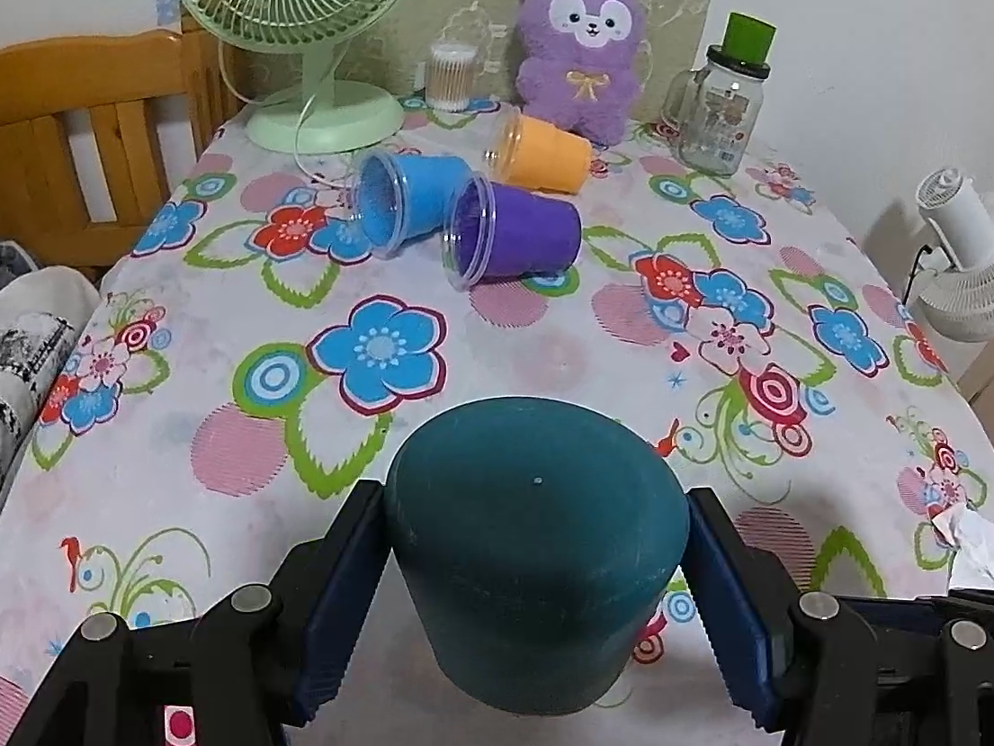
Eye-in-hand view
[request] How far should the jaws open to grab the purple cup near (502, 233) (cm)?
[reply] 6.1 centimeters
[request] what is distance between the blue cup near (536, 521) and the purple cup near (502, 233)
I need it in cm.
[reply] 27.0 centimeters
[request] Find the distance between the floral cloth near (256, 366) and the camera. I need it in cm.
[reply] 30.1 centimeters
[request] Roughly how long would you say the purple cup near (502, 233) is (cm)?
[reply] 9.7 centimeters
